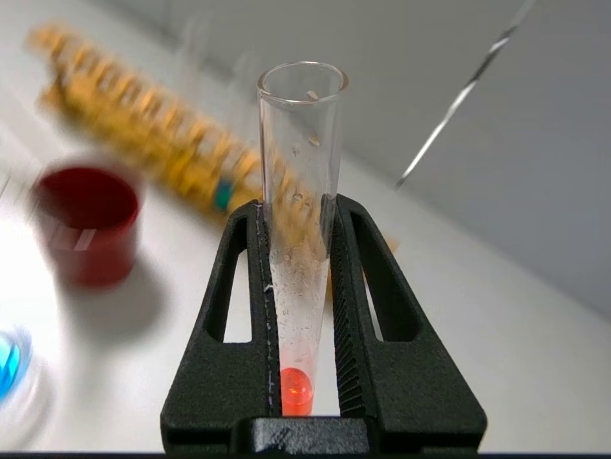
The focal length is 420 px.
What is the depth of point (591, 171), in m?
0.411
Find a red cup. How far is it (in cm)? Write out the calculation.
Pixel: (88, 204)
Endpoints: (84, 166), (96, 287)
Apparent size = sqrt((96 - 84)**2 + (287 - 166)**2) = 122 px
Real size ~ 10.1 cm
Distance = focal length * real size / apparent size = 420 * 10.1 / 122 = 34.8 cm
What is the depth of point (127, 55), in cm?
57.1
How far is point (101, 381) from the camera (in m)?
0.324
